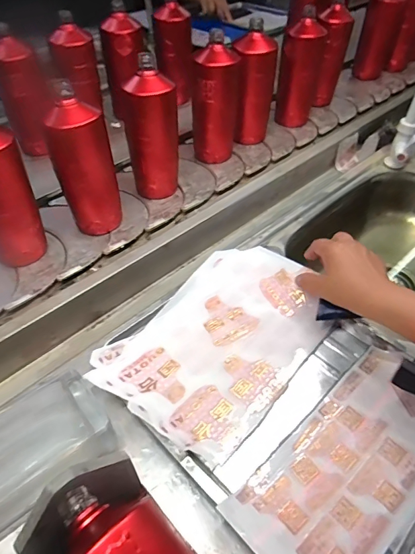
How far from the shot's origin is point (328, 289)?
48.2cm

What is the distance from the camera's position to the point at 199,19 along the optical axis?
54.18 inches

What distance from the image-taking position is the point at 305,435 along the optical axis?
0.432 m

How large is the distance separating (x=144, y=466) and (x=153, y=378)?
0.320 feet

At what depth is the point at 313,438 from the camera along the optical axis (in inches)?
16.91

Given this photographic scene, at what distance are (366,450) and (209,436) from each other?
0.163m

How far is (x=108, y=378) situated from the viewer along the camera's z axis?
0.461 m

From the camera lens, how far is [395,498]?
0.385m

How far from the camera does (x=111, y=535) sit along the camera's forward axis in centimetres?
25.6

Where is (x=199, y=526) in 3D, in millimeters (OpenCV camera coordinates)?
(-7, 234, 379)

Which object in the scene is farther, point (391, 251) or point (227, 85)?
point (391, 251)

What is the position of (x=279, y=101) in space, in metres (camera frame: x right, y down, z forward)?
(0.155, -0.379, 0.876)

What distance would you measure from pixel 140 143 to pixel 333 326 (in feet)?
1.299

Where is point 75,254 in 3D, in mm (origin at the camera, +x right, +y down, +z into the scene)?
(-196, -33, 601)

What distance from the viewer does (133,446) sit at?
1.408 ft

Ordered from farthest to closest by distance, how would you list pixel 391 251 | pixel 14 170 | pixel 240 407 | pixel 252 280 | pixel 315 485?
pixel 391 251 > pixel 252 280 > pixel 14 170 > pixel 240 407 > pixel 315 485

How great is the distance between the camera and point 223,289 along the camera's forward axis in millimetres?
571

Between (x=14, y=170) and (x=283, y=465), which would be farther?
(x=14, y=170)

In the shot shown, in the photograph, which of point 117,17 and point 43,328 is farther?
point 117,17

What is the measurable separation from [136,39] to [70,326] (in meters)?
0.587

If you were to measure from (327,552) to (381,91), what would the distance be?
3.295 ft

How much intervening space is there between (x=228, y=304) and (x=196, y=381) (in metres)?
0.124

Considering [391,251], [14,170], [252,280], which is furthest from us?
[391,251]
